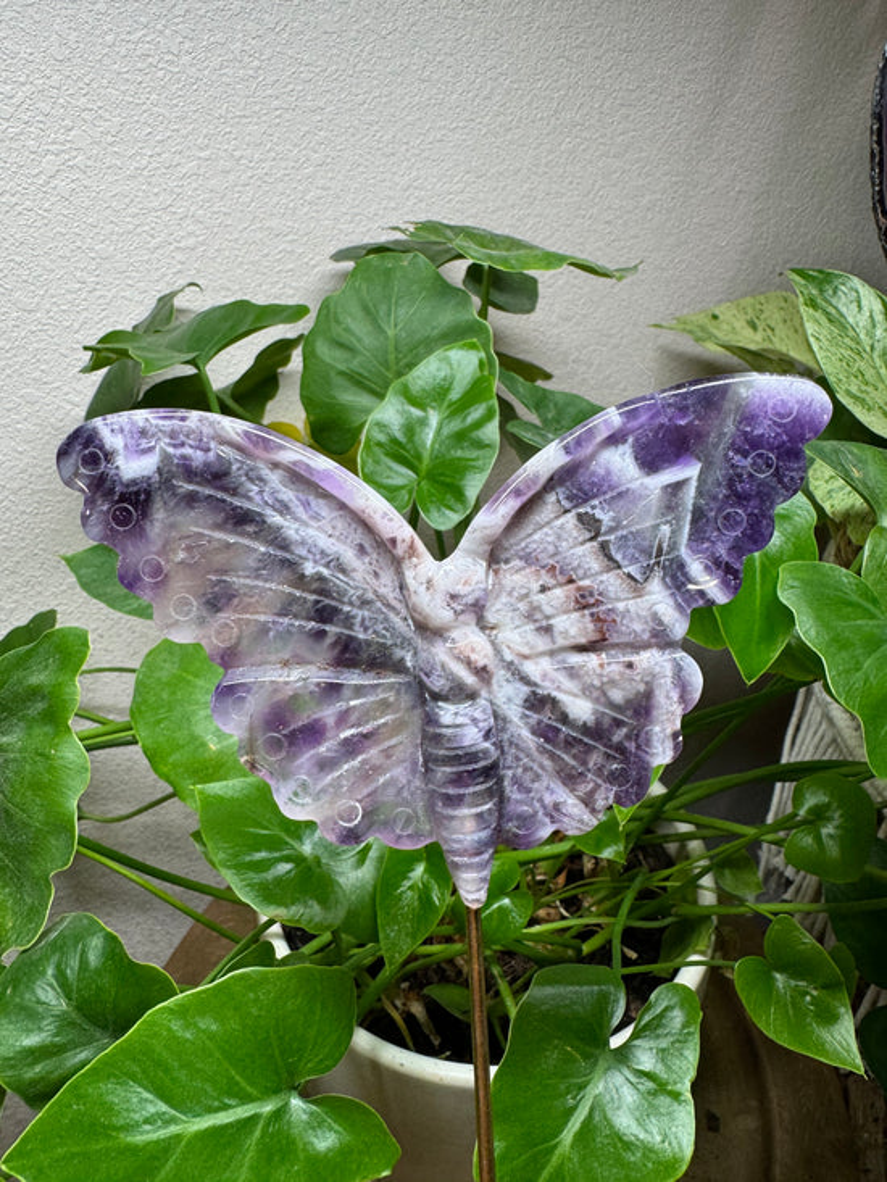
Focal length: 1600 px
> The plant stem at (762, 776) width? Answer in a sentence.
I'd put it at 0.004 meters.
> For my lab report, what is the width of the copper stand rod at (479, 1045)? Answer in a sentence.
It's about 0.003 meters across.
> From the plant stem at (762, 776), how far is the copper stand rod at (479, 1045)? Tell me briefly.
About 0.171 meters, straight-line.
